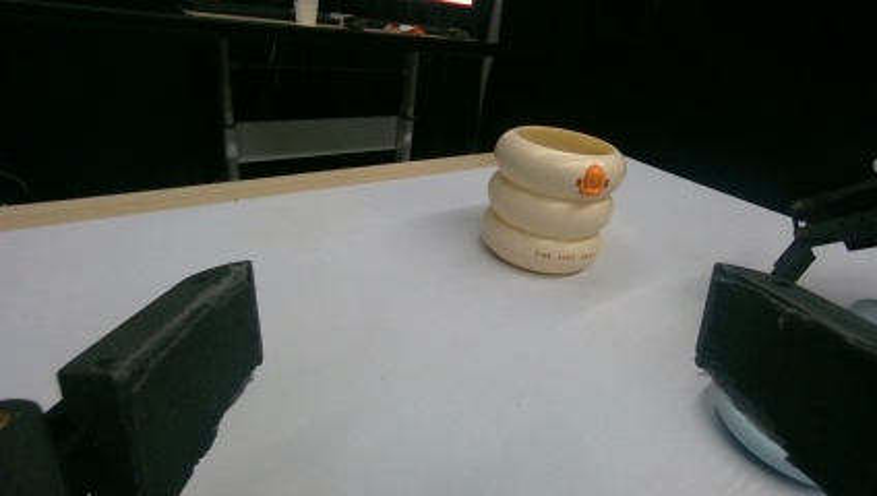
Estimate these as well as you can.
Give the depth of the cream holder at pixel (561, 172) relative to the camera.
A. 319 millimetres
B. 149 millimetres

A

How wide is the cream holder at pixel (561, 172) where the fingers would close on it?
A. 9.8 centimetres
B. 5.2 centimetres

A

